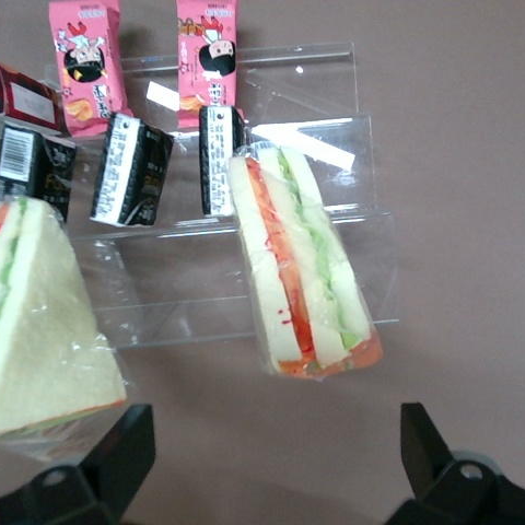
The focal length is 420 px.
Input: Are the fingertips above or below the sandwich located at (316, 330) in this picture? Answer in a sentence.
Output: In the picture, the fingertips are below the sandwich located at (316, 330).
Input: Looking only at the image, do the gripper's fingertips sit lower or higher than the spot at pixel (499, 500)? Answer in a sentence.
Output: In the image, the gripper's fingertips appear higher than the spot at pixel (499, 500).
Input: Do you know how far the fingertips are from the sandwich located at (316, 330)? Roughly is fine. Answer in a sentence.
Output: From the fingertips, the distance to the sandwich located at (316, 330) comes to 4 centimetres.
